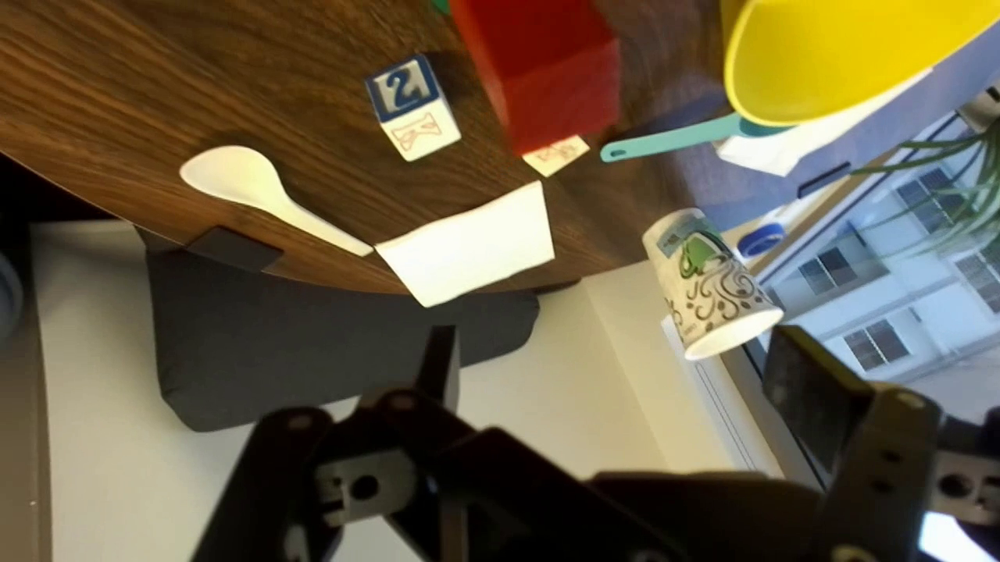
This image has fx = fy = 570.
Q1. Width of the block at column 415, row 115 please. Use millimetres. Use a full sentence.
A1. To fit around the block at column 415, row 115, the fingers should spread 31 millimetres.

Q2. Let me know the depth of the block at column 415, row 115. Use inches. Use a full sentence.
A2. Relative to the camera, the block at column 415, row 115 sits at a depth of 10.1 inches.

